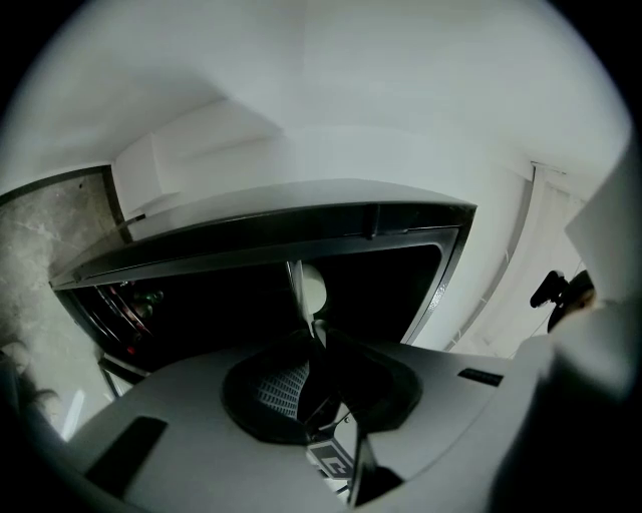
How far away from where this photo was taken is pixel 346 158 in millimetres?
452

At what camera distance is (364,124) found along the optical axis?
1.294ft

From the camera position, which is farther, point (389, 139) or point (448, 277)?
point (389, 139)

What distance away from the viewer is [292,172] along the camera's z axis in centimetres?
45.5

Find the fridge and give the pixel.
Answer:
[271,261]

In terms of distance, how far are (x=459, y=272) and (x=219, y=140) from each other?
1.44 meters

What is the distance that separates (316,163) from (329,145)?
0.240ft

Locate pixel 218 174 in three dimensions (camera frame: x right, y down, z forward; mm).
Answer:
(-351, -278, 415)

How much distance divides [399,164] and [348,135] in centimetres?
21.8

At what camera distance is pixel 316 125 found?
385 mm

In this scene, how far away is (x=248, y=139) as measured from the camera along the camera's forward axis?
14.80 inches

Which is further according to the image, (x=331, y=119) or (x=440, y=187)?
(x=440, y=187)

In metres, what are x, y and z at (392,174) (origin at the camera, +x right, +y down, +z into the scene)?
(0.263, -0.306, 0.493)

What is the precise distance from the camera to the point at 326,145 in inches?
16.63

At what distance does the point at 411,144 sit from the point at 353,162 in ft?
0.81

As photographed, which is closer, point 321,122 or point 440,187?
point 321,122

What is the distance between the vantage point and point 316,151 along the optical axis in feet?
1.41

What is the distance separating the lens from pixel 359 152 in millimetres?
444
